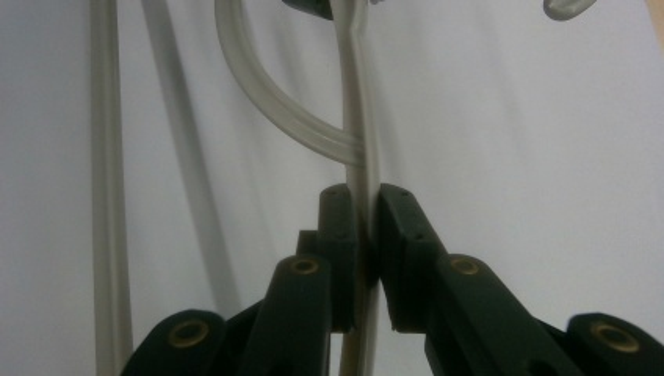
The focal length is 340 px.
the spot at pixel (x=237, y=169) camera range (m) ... 0.175
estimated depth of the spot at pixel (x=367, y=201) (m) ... 0.090
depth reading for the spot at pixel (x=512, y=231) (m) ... 0.219
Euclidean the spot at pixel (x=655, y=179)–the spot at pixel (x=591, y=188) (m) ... 0.068
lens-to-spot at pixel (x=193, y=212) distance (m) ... 0.166
